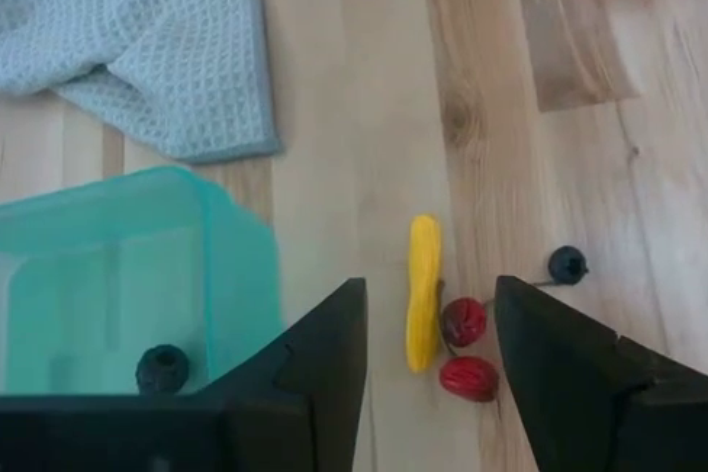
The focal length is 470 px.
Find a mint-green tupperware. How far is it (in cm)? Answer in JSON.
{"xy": [81, 291], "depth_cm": 25.3}
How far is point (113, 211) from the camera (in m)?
0.217
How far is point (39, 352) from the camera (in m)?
0.253
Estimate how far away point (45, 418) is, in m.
0.034
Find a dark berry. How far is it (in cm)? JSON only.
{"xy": [569, 263], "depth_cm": 18.7}
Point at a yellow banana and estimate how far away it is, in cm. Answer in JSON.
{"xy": [421, 291], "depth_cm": 19.8}
